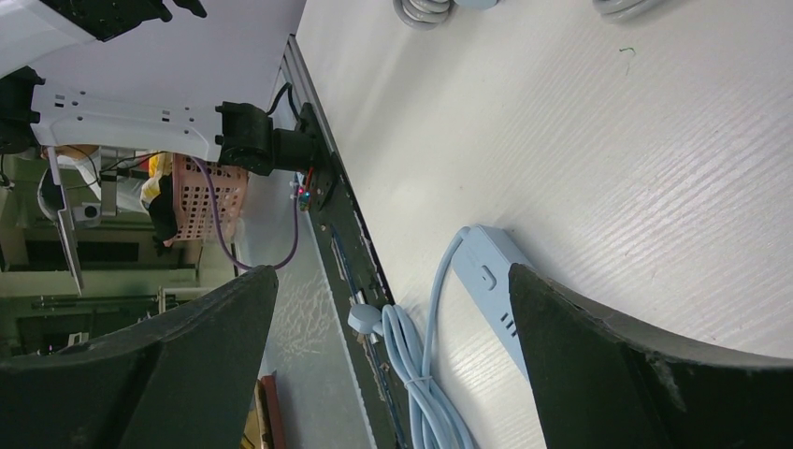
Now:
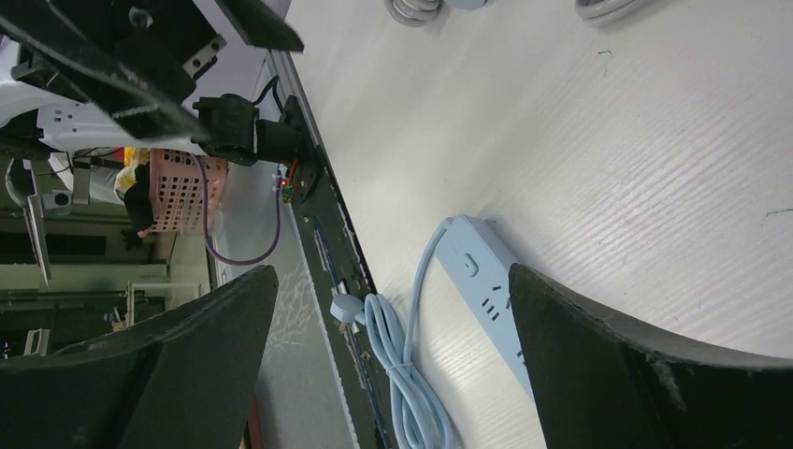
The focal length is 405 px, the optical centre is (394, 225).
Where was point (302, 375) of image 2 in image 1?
[323, 384]
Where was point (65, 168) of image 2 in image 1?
[95, 181]
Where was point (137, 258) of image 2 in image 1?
[168, 263]
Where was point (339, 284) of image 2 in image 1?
[357, 294]
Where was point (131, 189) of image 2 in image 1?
[155, 200]
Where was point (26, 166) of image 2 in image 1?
[56, 182]
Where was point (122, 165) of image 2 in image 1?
[147, 176]
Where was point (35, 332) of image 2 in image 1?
[75, 336]
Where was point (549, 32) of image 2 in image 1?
[566, 30]
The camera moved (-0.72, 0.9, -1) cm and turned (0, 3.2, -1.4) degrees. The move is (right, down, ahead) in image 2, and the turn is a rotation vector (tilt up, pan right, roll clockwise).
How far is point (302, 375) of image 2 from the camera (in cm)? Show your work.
Same point in image 1: (323, 384)
Lens distortion: small
Corrected for the turn = (323, 384) rotated by (0, -3.2, 1.4) degrees = (295, 384)
Parallax in y = 384 - 375 = 9 px, too small to triangulate
Depth by eye ≈ 58.1 cm
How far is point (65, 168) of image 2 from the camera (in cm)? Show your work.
Same point in image 1: (95, 181)
Lens distortion: small
Corrected for the turn = (95, 181) rotated by (0, -3.2, 1.4) degrees = (60, 171)
Parallax in x = 60 - 65 = -5 px, too small to triangulate
Depth by eye ≈ 83.3 cm
